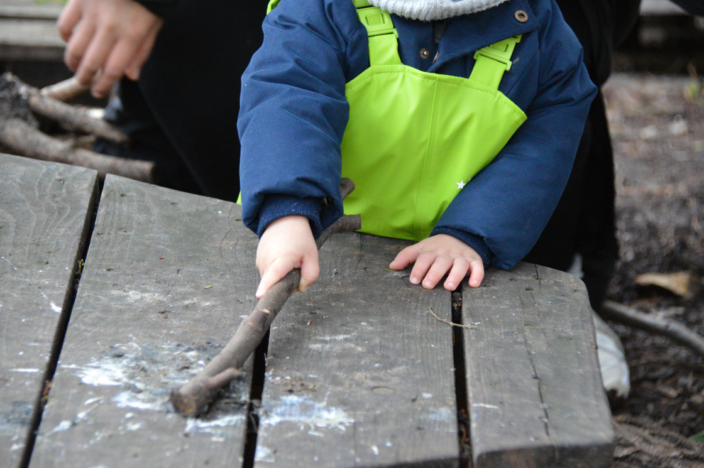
Query: What's the actual width across the wooden stick at (251,331)? [centimeters]
Result: 2.2 cm.
Query: What's the distance from my viewpoint to the plastic buckle at (500,51)? [centimeters]
Result: 110.5 cm.
